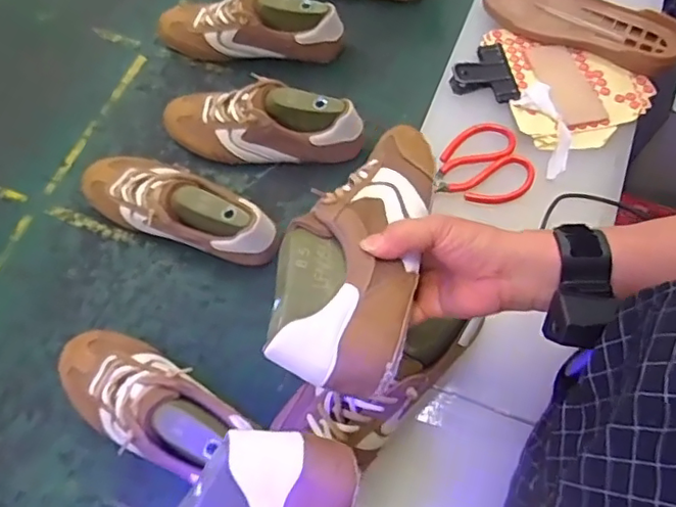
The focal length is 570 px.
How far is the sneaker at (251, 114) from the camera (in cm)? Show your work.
Edges: (162, 119), (362, 120)
True size parallel to the image plane ≈ 25.5 cm
Size in the image = sqrt((362 - 162)^2 + (120 - 119)^2) = 200 px
Distance from the camera = focal length * true size / size in the image = 570 * 25.5 / 200 = 72.7 cm
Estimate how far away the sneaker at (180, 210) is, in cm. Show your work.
Edges: (83, 174), (279, 239)
True size parallel to the image plane ≈ 24.2 cm
Size in the image = sqrt((279 - 83)^2 + (239 - 174)^2) = 206 px
Distance from the camera = focal length * true size / size in the image = 570 * 24.2 / 206 = 67.0 cm
